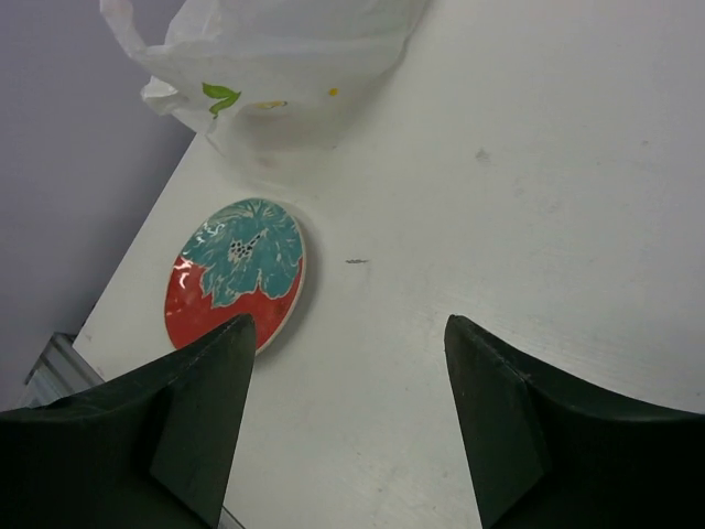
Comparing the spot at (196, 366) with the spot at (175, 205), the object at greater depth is the spot at (175, 205).
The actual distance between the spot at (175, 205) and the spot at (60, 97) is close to 210 millimeters.
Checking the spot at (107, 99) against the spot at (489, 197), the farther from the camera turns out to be the spot at (107, 99).
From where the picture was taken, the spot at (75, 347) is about 652 millimeters away.
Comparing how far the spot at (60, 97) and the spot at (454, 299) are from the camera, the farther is the spot at (60, 97).
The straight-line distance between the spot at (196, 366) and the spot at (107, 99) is 696 millimeters.
